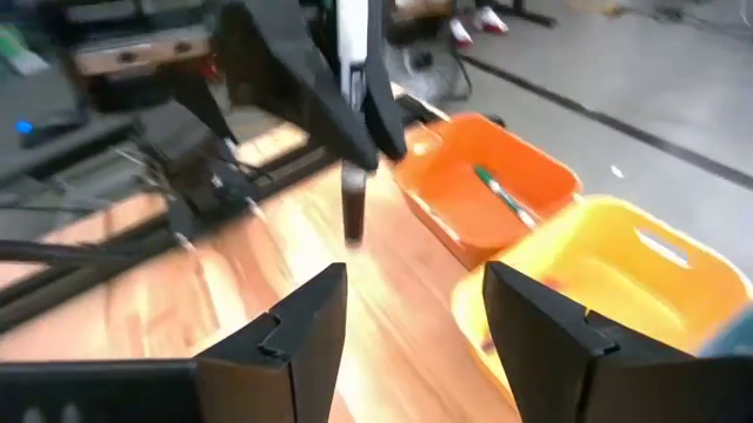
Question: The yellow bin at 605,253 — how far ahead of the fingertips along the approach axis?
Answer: I'd say 25.7 cm.

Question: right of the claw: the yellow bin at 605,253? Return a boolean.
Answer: true

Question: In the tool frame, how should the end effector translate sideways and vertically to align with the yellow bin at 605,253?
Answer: Move the gripper 22.0 cm right and 12.3 cm down.

